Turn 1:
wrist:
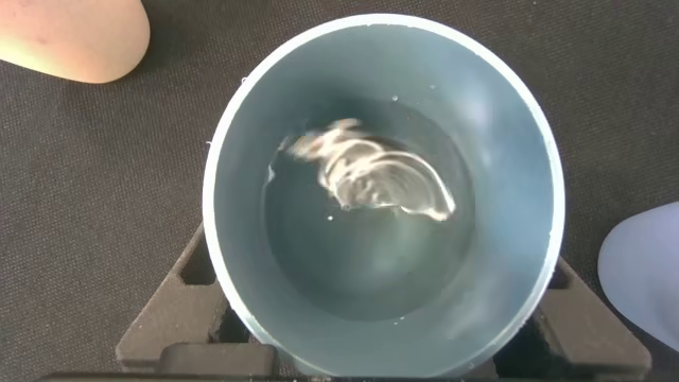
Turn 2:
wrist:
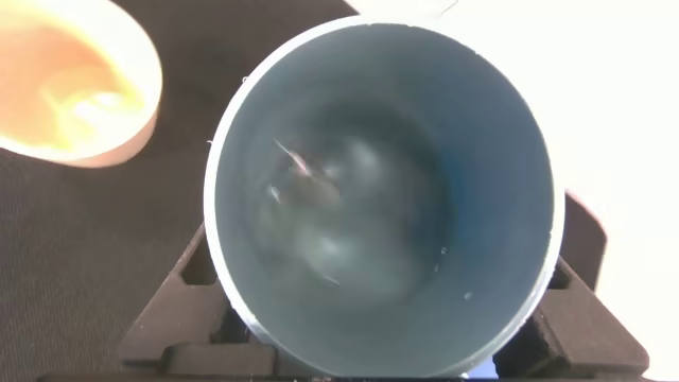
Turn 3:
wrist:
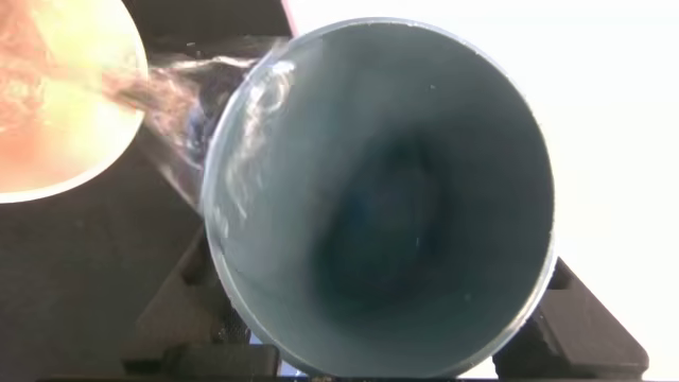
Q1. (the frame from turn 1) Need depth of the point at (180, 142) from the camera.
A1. Somewhere near 6.8 inches.

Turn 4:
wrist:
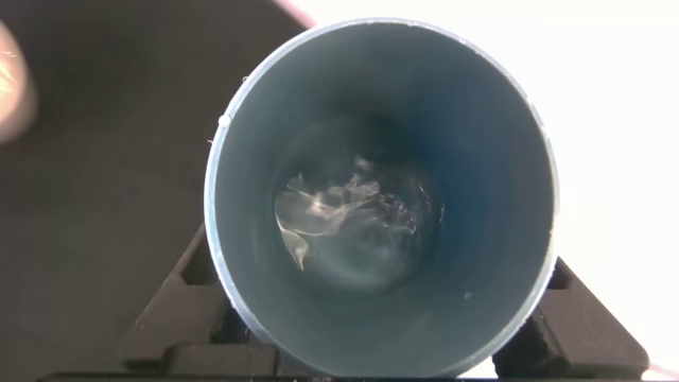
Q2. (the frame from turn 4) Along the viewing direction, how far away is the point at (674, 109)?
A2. Its depth is about 18.0 inches.

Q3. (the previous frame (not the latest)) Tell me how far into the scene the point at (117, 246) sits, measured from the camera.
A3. Looks like 9.1 inches.

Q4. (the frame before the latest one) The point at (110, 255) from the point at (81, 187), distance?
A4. Somewhere around 2.0 inches.

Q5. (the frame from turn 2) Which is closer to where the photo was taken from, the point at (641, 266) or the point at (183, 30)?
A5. the point at (183, 30)

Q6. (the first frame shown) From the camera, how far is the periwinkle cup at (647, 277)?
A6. It's 5.0 inches away.

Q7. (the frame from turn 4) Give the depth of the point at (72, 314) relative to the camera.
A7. Around 10.7 inches.

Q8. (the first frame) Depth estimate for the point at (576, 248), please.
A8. Depth: 6.6 inches.

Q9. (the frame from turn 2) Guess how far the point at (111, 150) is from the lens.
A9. 6.4 inches or so.

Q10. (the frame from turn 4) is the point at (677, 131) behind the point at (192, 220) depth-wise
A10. Yep

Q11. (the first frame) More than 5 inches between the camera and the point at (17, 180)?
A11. Yep

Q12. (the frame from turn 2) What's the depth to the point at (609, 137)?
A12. Roughly 21.2 inches.

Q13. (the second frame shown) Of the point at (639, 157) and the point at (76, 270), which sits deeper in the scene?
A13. The point at (639, 157) is more distant.

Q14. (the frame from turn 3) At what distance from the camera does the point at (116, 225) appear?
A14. Roughly 9.0 inches.

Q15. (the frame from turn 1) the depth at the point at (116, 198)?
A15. The camera is 6.8 inches from the point at (116, 198).

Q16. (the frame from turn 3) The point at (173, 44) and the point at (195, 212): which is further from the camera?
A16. The point at (195, 212) is more distant.

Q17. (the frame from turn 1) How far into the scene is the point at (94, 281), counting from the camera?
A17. The point at (94, 281) sits about 6.6 inches away.

